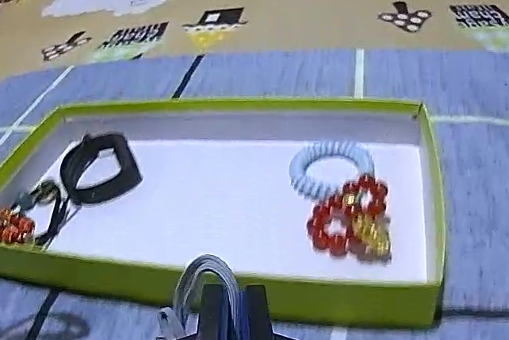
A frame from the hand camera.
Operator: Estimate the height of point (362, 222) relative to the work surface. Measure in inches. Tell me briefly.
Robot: It's 0.8 inches up.
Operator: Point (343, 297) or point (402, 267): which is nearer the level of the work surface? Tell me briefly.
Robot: It's point (402, 267).
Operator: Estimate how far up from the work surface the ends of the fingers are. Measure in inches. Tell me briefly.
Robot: The drop is 3.3 inches.
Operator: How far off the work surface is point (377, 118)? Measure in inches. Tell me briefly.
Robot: Its height is 0.7 inches.
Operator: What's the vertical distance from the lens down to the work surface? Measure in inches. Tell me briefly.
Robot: It's 7.5 inches up.
